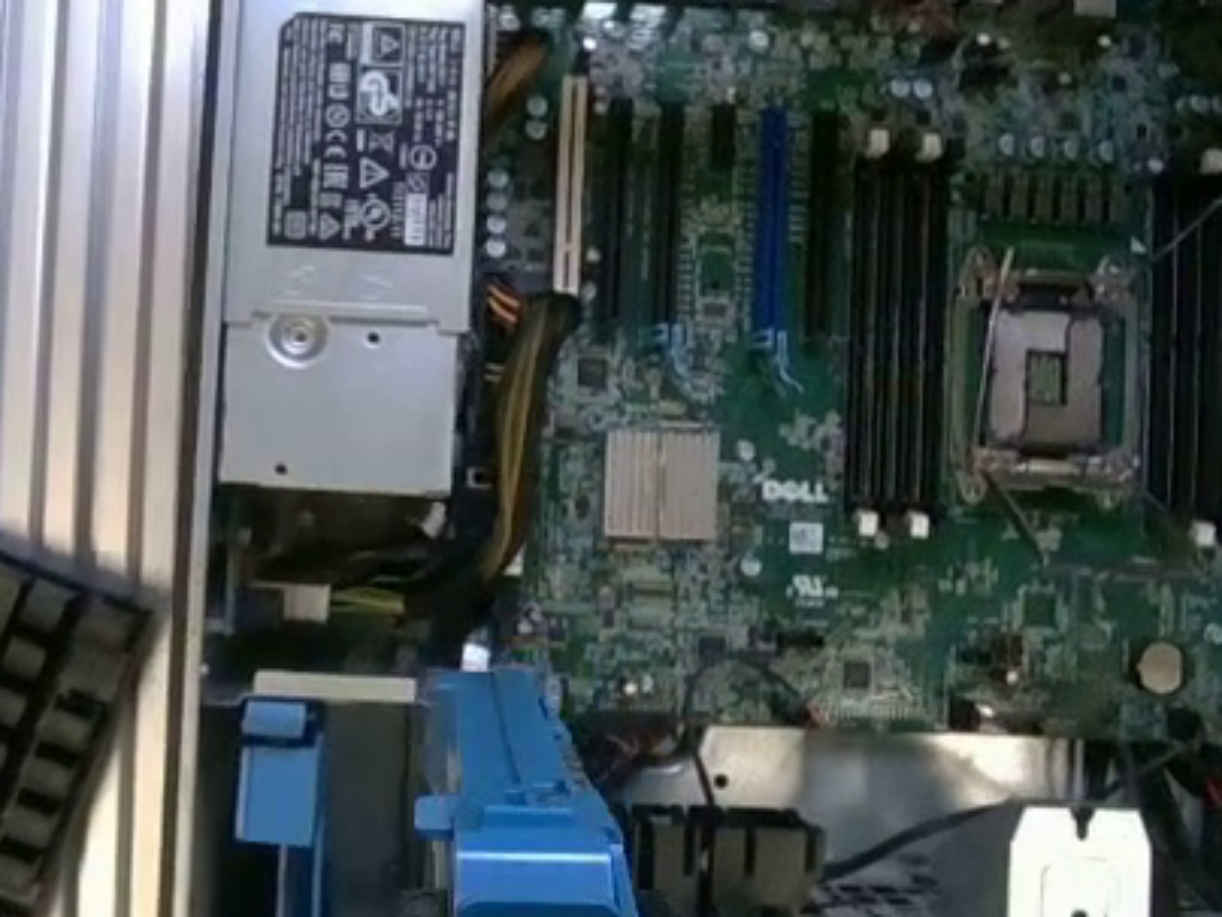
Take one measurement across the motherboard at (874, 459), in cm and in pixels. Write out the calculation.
Actual size ≈ 28.6 cm
Endpoints: (867, 15), (879, 726)
Size in the image = √((879 − 867)² + (726 − 15)²) = 711 px
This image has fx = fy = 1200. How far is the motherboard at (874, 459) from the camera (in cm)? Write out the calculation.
Distance from the camera = focal length × actual size / size in the image = 1200 × 28.6 / 711 = 48.3 cm
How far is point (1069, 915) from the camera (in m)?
0.392
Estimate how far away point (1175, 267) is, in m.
0.479
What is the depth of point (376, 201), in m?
0.320
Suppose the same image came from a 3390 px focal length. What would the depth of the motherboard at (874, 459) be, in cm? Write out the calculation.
Distance from the camera = focal length × actual size / size in the image = 3390 × 28.6 / 711 = 136.4 cm
